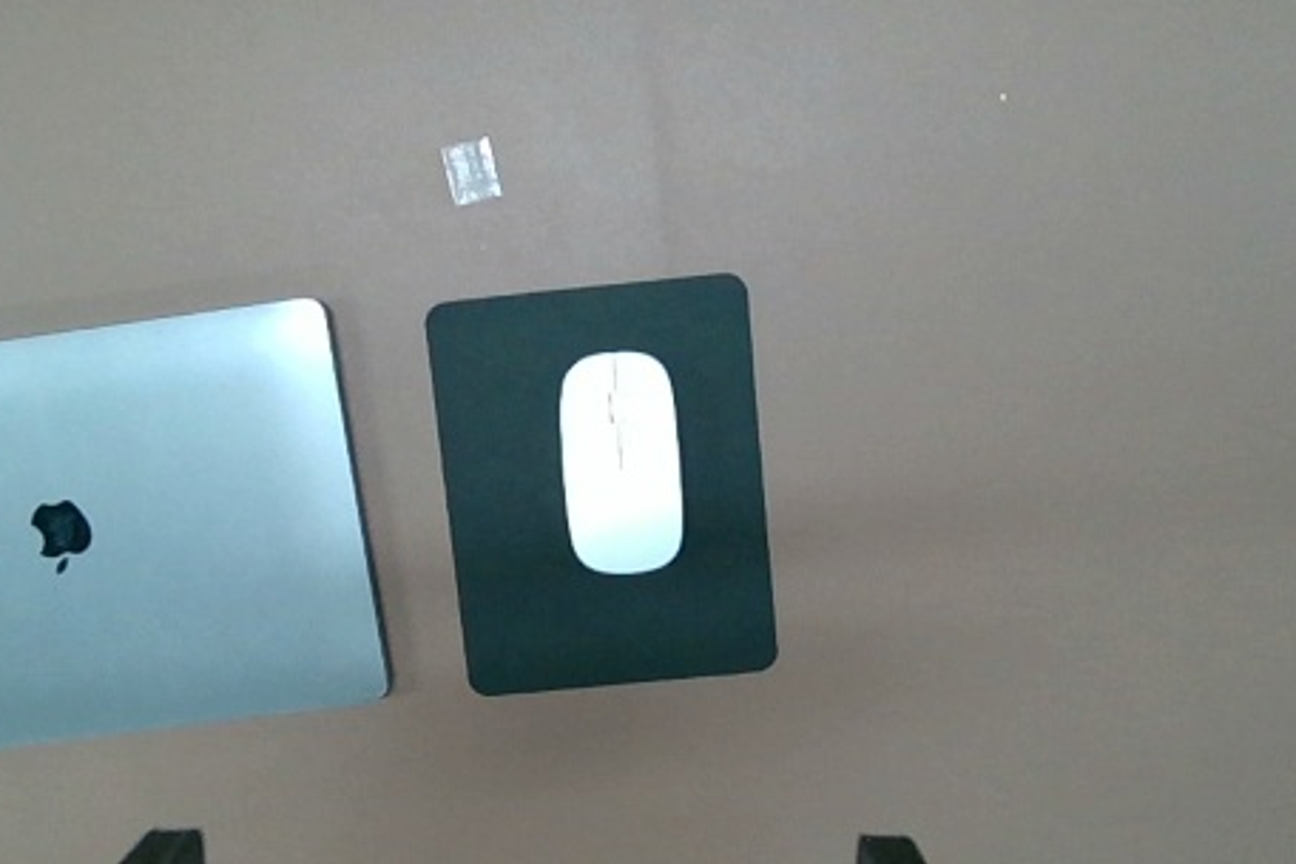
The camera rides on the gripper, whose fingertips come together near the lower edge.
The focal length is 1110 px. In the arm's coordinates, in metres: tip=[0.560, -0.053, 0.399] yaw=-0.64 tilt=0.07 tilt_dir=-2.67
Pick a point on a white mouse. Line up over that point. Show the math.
White mouse: at (623, 453)
Where the gripper would land: (607, 447)
Gap right in the image: about 0.008 m
Gap up in the image: about -0.003 m
Image right, in the arm's axes = (cos(yaw), sin(yaw)) = (cos(-0.64), sin(-0.64)) = (0.802, -0.597)
Image up, in the arm's axes = (-sin(yaw), cos(yaw)) = (0.597, 0.802)
Move = gap right * image right + gap up * image up = 0.008 * (0.802, -0.597) + (-0.003) * (0.597, 0.802) = (0.005, -0.007) m
Target = tip + move = (0.560, -0.053) + (0.005, -0.007) = (0.565, -0.060) m
Distance to move = sqrt(0.005^2 + (-0.007)^2) = 0.009 m
Lined up to begin with (within 0.02 m)? 0.009 < 0.02, so yes
